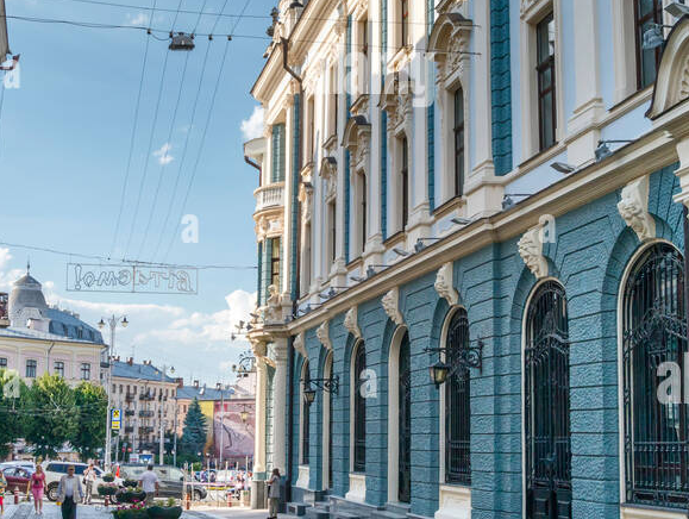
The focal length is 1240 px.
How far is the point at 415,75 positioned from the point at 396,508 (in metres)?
9.08

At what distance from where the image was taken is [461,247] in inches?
865

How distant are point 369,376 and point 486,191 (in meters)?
8.92

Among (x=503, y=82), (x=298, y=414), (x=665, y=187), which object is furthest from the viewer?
(x=298, y=414)

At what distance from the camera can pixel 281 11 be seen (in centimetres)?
4257

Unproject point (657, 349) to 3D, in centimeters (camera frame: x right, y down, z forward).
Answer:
(391, 111, 1555)

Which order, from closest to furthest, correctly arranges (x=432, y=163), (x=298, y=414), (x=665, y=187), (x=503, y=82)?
(x=665, y=187) → (x=503, y=82) → (x=432, y=163) → (x=298, y=414)

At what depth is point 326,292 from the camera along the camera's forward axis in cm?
3474

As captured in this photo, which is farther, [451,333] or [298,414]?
[298,414]

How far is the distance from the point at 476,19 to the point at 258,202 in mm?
23294

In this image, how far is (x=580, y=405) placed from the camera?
17.2 metres

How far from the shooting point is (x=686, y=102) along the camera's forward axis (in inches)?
530

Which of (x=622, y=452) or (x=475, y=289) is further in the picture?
(x=475, y=289)

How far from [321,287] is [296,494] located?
6.43 m

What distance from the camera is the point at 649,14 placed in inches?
635

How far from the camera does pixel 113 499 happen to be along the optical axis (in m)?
34.4

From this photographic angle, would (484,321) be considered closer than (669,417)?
No

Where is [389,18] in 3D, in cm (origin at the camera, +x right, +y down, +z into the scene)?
(107, -568, 2875)

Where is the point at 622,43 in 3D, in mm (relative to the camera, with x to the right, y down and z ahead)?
(3790, -2930, 16522)

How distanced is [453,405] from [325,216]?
1331 centimetres

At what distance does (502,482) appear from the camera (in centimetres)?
2018

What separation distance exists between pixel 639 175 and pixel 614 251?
1336 millimetres

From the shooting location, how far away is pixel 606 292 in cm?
1666
